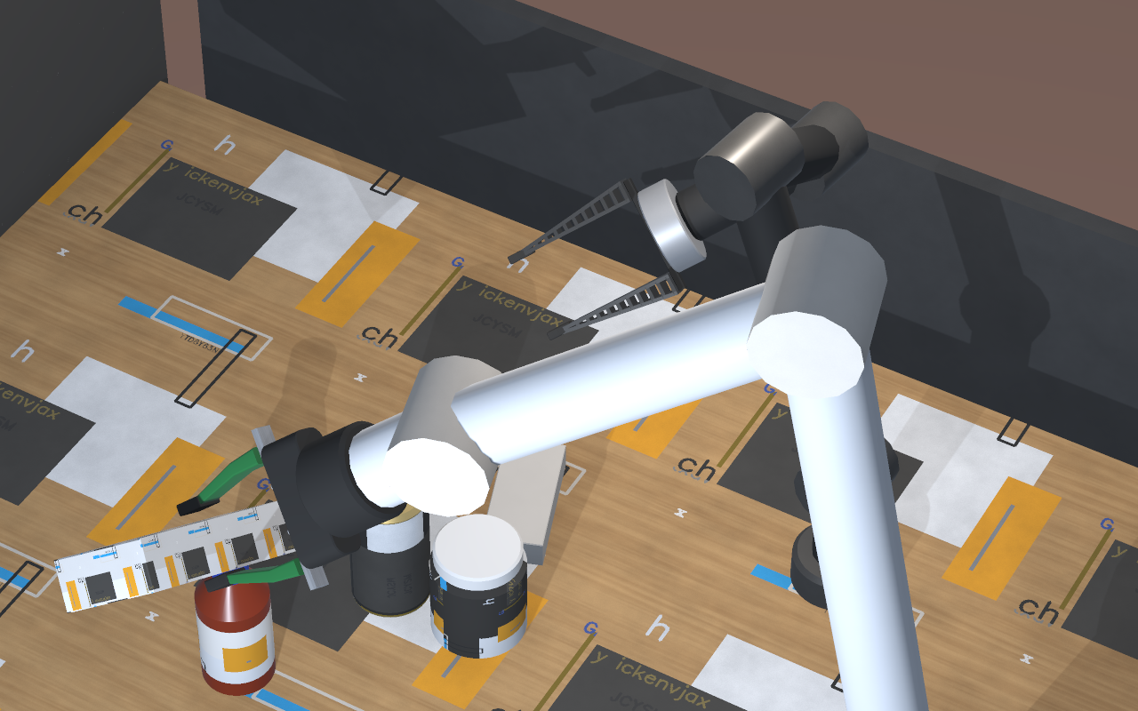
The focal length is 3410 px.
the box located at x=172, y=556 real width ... 0.04 metres
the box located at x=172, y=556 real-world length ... 0.18 metres
